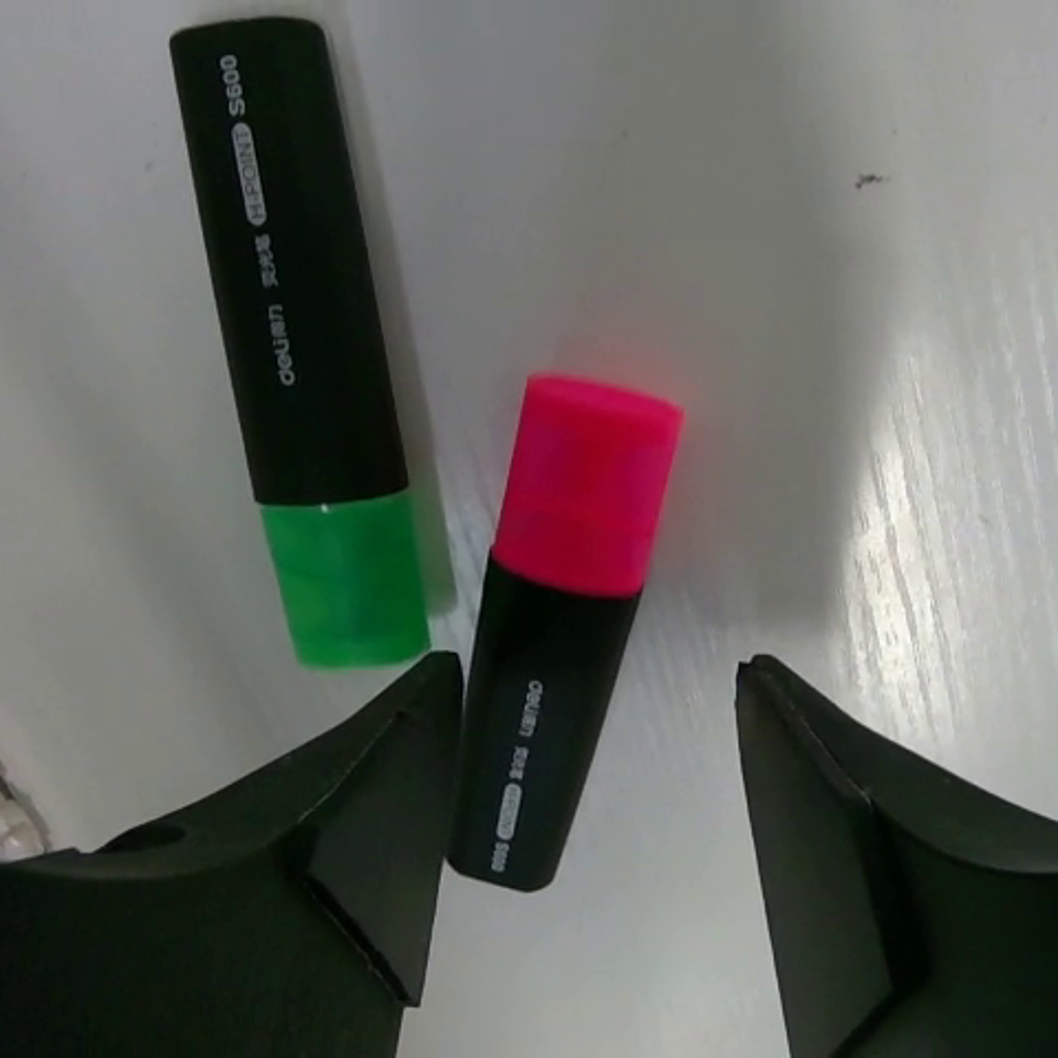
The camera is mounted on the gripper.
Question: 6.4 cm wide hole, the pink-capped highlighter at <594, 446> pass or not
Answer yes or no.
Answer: yes

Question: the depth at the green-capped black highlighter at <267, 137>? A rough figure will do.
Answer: approx. 13 cm

